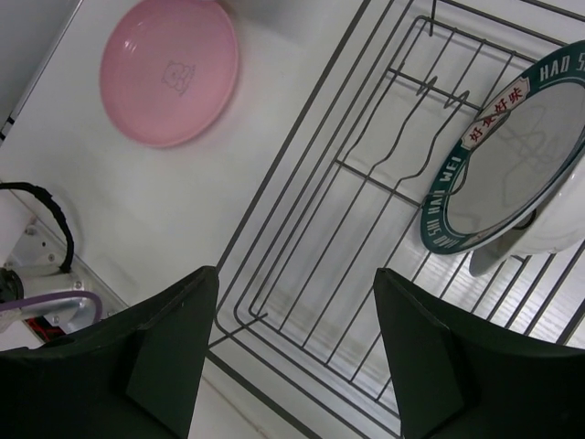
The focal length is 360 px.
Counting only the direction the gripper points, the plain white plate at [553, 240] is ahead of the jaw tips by 0.056 m.
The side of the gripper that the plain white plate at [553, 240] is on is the right.
